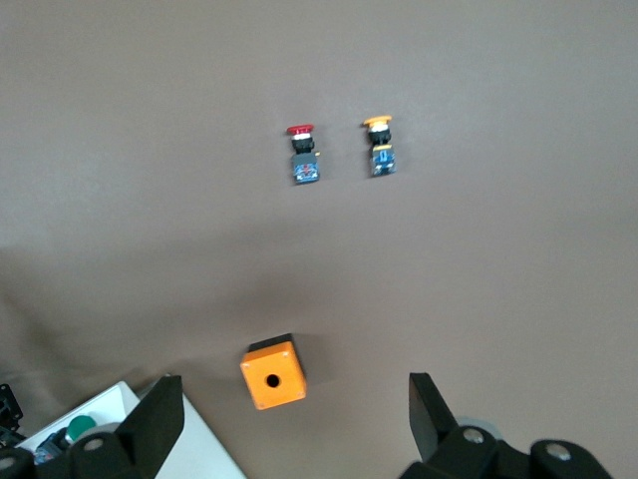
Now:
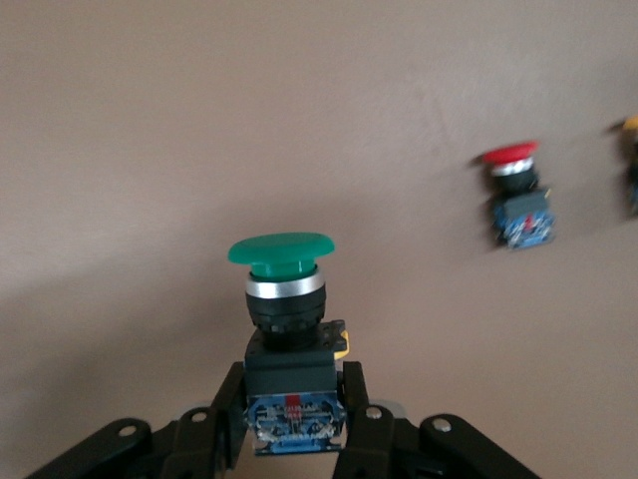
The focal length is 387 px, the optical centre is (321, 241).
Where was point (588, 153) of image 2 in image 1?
[349, 137]
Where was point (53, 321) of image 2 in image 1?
[25, 195]
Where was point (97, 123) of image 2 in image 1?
[69, 76]
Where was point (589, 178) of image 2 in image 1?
[349, 151]
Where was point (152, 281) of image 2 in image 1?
[92, 178]
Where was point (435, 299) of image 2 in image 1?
[259, 210]
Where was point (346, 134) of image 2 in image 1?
[216, 106]
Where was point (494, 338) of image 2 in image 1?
[292, 238]
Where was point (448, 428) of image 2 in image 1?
on the gripper
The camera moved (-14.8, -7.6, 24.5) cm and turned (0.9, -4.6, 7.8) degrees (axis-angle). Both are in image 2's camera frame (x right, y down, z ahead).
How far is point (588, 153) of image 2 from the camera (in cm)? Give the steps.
In image 1: (349, 137)
Lens distortion: small
With the camera's turn undone = (349, 137) rotated by (-0.9, 4.6, -7.8) degrees = (366, 138)
Shift in x = 366 - 588 = -222 px
Pixels from centre = 366 - 321 = 45 px
Depth = (focal length * move right - pixels from centre * move ahead) / shift = (387 * (-14.8) - 45 * 24.5) / (-222) = (-5727.6 - 1102.5) / (-222) = -6830.1 / (-222) = 30.8 cm
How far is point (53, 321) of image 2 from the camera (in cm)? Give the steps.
In image 1: (25, 195)
Lens distortion: small
With the camera's turn undone = (25, 195) rotated by (-0.9, 4.6, -7.8) degrees = (69, 240)
Shift in y = 240 - 321 = -81 px
Pixels from centre = 240 - 241 = -1 px
Depth = (focal length * move down - pixels from centre * move ahead) / shift = (387 * (-7.6) - (-1) * 24.5) / (-81) = (-2941.2 - (-24.5)) / (-81) = -2916.7 / (-81) = 36.0 cm
